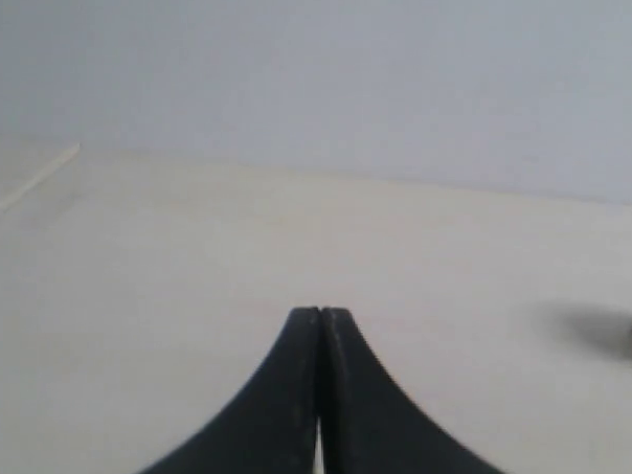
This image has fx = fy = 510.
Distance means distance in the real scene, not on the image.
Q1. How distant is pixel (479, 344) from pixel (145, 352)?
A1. 27.5 centimetres

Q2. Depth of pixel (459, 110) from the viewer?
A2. 61.6 centimetres

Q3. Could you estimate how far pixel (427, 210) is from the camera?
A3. 65.6 centimetres

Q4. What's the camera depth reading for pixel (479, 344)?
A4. 44.6 centimetres

